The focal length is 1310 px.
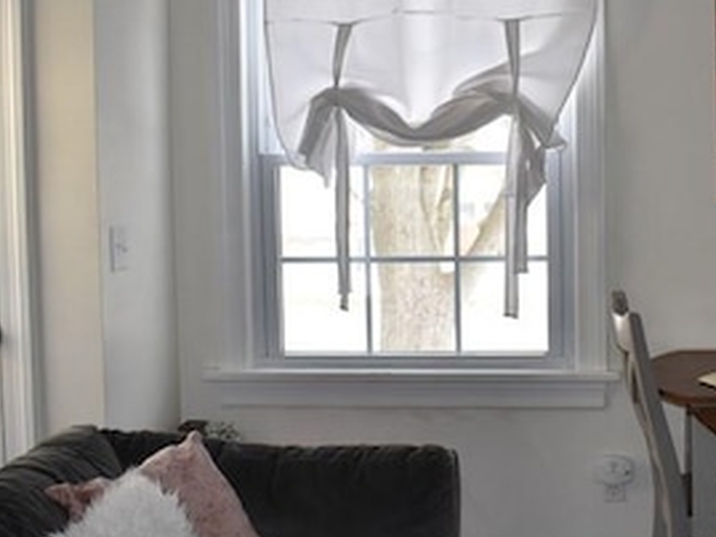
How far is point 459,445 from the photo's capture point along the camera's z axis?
3.79 m

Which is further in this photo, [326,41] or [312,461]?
[326,41]

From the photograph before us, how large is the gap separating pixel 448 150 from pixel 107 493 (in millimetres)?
1668

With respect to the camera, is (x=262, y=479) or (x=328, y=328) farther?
(x=328, y=328)

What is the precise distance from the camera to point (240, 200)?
3.85 m

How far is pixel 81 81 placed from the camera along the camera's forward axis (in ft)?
10.9

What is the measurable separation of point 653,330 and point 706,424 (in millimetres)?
672

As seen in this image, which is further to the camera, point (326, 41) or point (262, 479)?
point (326, 41)

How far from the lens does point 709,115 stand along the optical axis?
3.55m

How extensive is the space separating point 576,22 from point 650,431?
1124mm

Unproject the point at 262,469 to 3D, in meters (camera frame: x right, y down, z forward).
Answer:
(-0.19, 0.42, 2.80)

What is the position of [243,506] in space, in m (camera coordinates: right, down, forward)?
(-0.23, 0.49, 2.77)

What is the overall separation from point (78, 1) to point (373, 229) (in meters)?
1.04

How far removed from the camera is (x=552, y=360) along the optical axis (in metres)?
3.72

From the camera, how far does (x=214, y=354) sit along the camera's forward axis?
390 cm

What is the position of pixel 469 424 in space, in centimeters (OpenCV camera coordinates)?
(32, 45, 377)

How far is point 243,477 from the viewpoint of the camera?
2.80 meters

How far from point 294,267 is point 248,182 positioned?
0.28 m

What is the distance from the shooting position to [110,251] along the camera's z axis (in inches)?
135

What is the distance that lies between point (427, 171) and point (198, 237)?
690mm

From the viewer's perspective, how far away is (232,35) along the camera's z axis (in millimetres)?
3791
